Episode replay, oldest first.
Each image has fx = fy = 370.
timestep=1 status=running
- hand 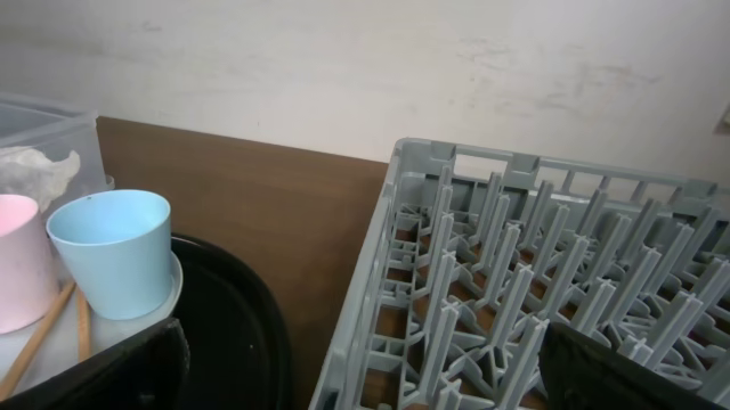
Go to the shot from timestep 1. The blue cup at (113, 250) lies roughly 22.1 cm from the fingertips.
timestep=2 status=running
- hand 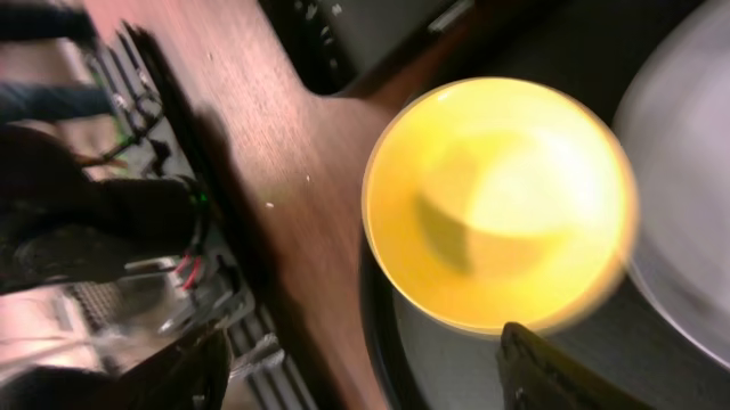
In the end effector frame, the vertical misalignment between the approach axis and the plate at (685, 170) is 1.3 cm up.
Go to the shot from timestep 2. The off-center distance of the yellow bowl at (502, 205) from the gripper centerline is 8.0 cm to the right.
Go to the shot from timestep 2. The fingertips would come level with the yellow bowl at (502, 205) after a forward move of 12.2 cm.
